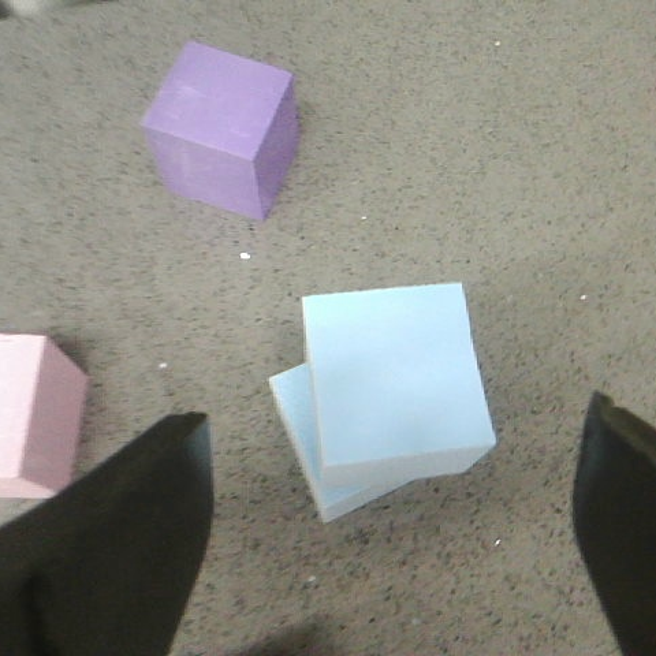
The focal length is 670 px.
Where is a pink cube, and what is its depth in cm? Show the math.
Location: (19, 390)
Opposite edges: (21, 335), (21, 496)
Size in pixels = 496 - 335 = 161 px
Actual size ≈ 7.1 cm
Distance from the camera = focal length · actual size / size in pixels = 670 · 7.1 / 161 = 29.5 cm
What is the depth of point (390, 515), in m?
0.325
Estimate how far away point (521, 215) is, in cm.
40.5
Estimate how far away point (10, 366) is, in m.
0.278
